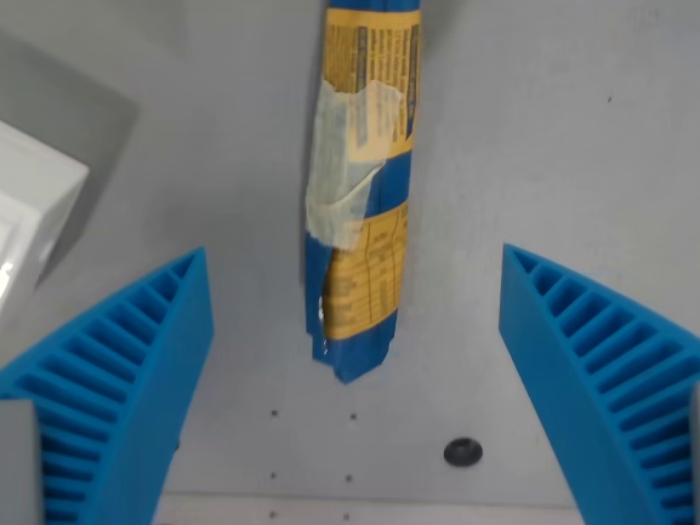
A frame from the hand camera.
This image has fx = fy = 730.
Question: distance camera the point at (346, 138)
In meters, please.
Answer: 0.244 m.

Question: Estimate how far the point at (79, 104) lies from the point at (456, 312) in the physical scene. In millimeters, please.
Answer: 170 mm.

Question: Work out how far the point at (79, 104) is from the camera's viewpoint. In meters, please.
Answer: 0.271 m.

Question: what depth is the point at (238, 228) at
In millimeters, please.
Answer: 293 mm.

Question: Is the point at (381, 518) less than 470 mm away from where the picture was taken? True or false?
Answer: True.

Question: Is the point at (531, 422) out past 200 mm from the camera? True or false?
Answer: True.

